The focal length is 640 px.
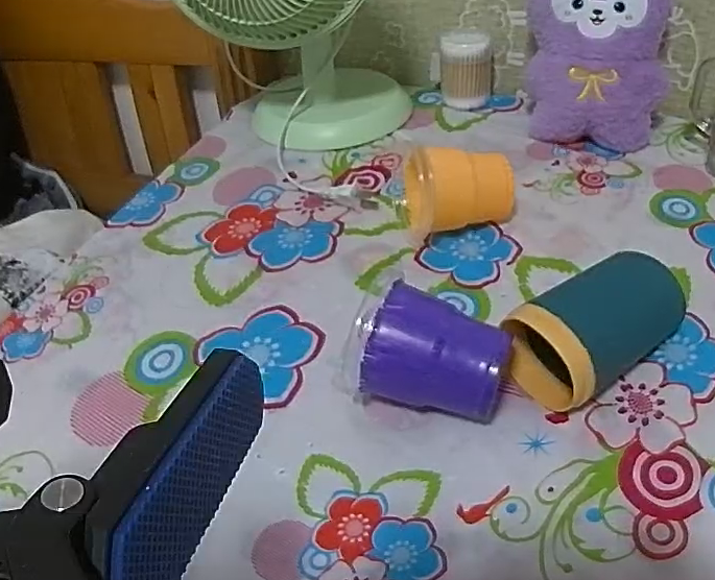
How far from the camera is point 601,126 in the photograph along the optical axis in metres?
0.56

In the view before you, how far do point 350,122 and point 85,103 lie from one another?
1.761 feet

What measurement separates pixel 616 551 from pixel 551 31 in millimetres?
463

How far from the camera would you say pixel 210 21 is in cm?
55.3

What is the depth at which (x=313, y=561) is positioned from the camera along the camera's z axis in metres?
0.31

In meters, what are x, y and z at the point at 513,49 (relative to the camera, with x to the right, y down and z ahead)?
(0.165, -0.263, 0.652)

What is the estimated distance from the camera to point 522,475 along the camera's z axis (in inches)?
12.91

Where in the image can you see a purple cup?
[434,351]

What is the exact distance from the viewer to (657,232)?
468 mm

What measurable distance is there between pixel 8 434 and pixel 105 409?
0.08 metres

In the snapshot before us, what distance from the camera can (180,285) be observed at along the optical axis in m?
0.48

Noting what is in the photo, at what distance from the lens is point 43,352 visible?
0.44 m

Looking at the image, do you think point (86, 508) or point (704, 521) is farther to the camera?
point (704, 521)

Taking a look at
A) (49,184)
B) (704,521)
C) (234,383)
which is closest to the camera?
(234,383)

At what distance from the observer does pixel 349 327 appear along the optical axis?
0.43 meters

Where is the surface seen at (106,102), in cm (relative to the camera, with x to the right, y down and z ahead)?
(-40.0, -26.6, 91.5)

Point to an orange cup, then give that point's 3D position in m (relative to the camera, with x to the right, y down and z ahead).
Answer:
(460, 189), at (0.075, -0.073, 0.458)

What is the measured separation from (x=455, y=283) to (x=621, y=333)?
0.14 m

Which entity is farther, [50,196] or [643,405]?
[50,196]
